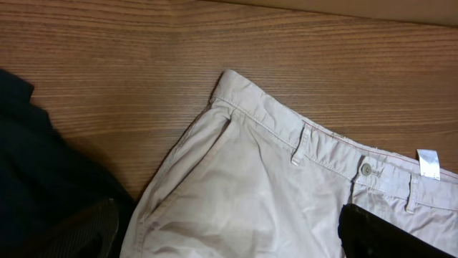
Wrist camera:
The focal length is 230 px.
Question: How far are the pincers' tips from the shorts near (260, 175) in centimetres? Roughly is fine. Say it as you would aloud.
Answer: Twenty-one centimetres

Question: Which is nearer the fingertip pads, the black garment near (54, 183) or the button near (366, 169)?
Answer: The black garment

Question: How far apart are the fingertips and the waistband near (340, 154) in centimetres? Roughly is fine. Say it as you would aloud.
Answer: Twenty-seven centimetres

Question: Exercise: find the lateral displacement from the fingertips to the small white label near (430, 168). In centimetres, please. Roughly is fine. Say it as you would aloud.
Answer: Right thirty-one centimetres

